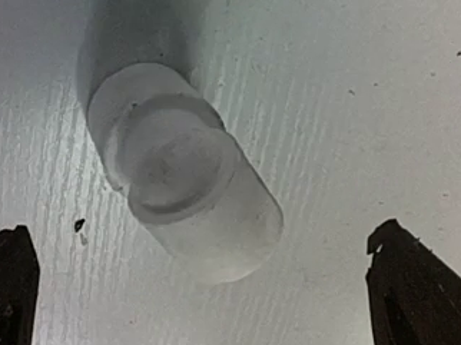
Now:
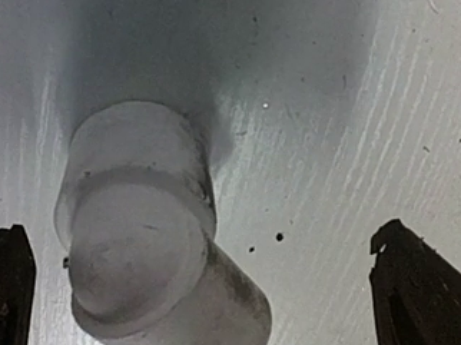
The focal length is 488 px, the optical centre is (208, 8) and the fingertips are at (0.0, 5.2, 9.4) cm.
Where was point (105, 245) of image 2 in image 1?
[172, 143]
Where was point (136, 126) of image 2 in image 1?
[154, 75]
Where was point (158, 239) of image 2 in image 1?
[206, 135]
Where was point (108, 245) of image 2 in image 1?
[174, 143]
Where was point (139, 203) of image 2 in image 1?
[181, 119]
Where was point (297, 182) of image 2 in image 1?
[261, 124]
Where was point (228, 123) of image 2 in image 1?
[210, 77]
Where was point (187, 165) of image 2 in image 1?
[201, 96]
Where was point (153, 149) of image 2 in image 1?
[176, 86]
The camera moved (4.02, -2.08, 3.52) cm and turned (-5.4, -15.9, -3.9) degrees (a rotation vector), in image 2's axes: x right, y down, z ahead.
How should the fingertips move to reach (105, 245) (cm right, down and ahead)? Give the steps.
Same point in image 1: (172, 143)
Lens distortion: large, but it mostly cancels out here
With the camera's turn undone = (172, 143) rotated by (5.4, 15.9, 3.9) degrees = (301, 98)
Disparity in x = 301 - 105 = 196 px
Pixels from centre = 301 - 208 = 93 px
Depth = (focal length * move right - pixels from centre * move ahead) / disparity = (488 * 4.02 - 93 * 3.52) / 196 = (1961.76 - 327.36) / 196 = 1634.4 / 196 = 8.3 cm
Right of the camera ≈ -1.9 cm
Down from the camera ≈ 4.5 cm
Offset = (right, down, depth) - fingertips = (-1.9, 4.5, 8.3) - (0.0, 5.2, 9.4) = (-1.9, -0.7, -1.1) cm
Between the fingers? maybe
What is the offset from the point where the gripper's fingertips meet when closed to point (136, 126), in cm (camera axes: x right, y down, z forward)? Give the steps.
Same point in image 1: (154, 75)
Lens distortion: small
With the camera's turn undone = (154, 75) rotated by (5.4, 15.9, 3.9) degrees = (287, 29)
Disparity in x = 287 - 136 = 151 px
Pixels from centre = 287 - 208 = 79 px
Depth = (focal length * move right - pixels from centre * move ahead) / disparity = (488 * 4.02 - 79 * 3.52) / 151 = (1961.76 - 278.08) / 151 = 1683.68 / 151 = 11.2 cm
Right of the camera = (x - centre x) * depth / focal length = (136 - 208) * 11.2 / 488 = -1.7 cm
Down from the camera = (y - centre y) * depth / focal length = (126 - 8) * 11.2 / 488 = 2.7 cm
Offset = (right, down, depth) - fingertips = (-1.7, 2.7, 11.2) - (0.0, 5.2, 9.4) = (-1.7, -2.5, 1.8) cm
Between the fingers? no
